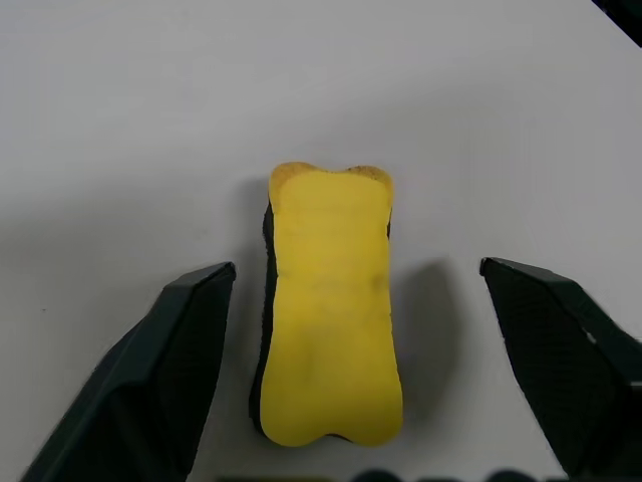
The range from the camera to the point at (365, 193) is 10.3 cm.
From the viewpoint of this photo, the point at (584, 329) is 6.6 cm away.
Of the point at (227, 186) and the point at (339, 381), the one in front from the camera's view is the point at (339, 381).
Weighing the point at (358, 241) against the point at (572, 345) for camera distance, the nearer is the point at (572, 345).
